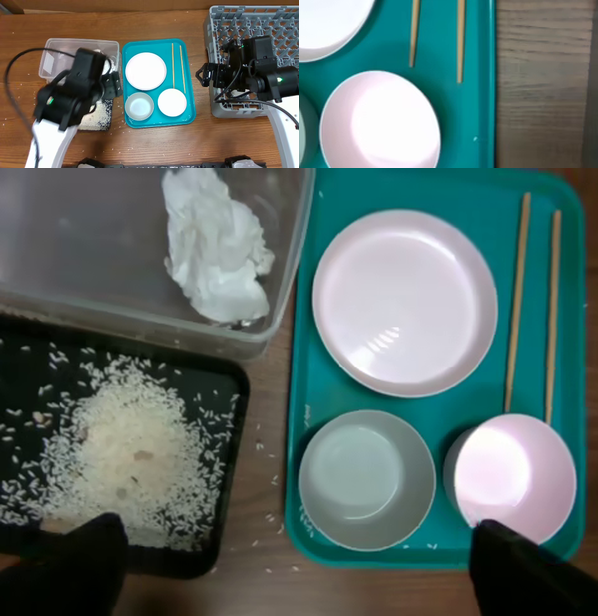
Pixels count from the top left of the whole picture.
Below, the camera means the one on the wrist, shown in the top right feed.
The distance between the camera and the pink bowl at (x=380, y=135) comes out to 14.4 inches.
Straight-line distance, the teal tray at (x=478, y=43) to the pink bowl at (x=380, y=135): 5.2 inches.
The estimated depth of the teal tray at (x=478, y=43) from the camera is 13.8 inches.
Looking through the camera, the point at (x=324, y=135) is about 13.4 inches away.
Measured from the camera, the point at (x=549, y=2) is 13.3 inches away.
